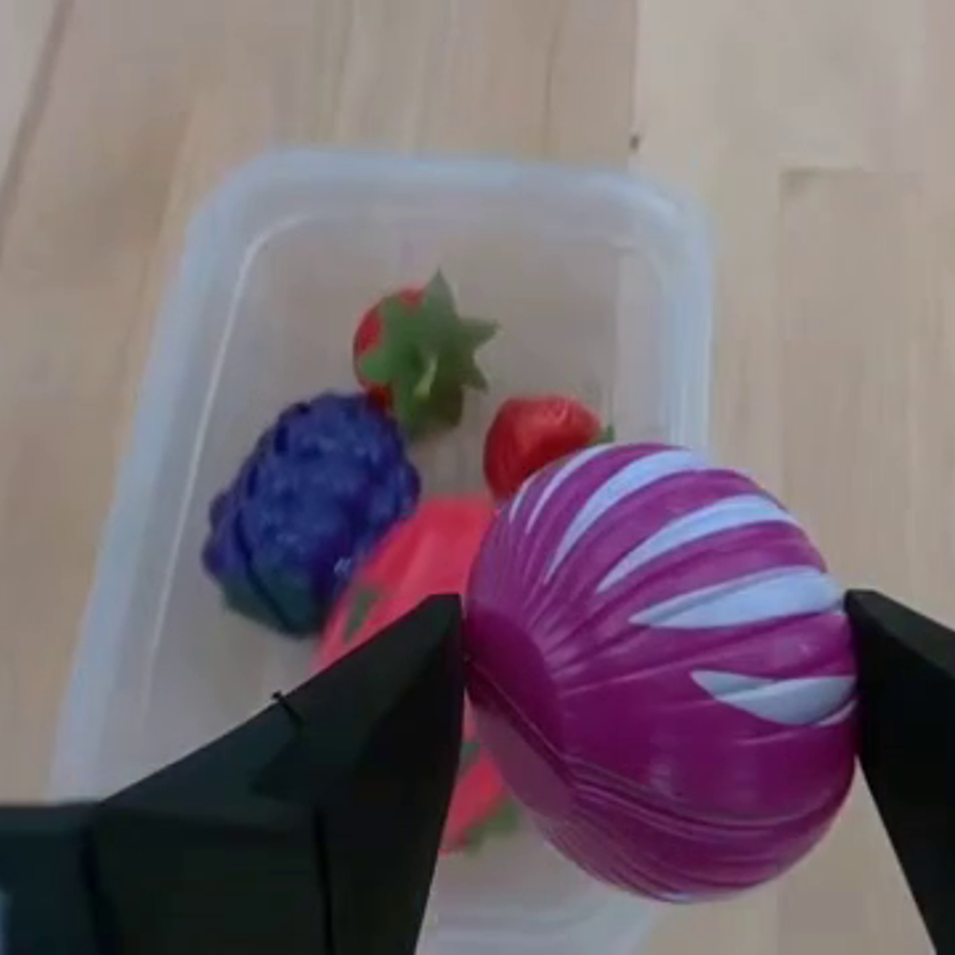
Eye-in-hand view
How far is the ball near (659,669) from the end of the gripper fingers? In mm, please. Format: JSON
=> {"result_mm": 23}
